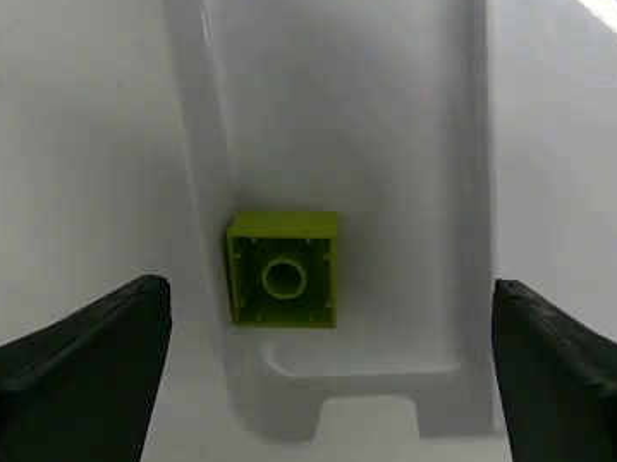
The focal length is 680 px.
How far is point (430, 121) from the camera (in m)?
0.205
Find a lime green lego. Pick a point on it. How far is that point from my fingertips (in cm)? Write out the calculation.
Where the fingertips would meet: pixel (327, 294), depth ≈ 14.9 cm
Lime green lego: pixel (282, 253), depth ≈ 20.1 cm
Ahead = object depth - fingertip depth = 20.1 - 14.9 = 5.2 cm
Right of the fingertips ≈ -1.5 cm
Down from the fingertips ≈ -0.6 cm
Total distance = √(ahead² + right² + down²) = √(5.2² + (-1.5)² + (-0.6)²) = 5.4 cm
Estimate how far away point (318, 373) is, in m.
0.240
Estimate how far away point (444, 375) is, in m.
0.239
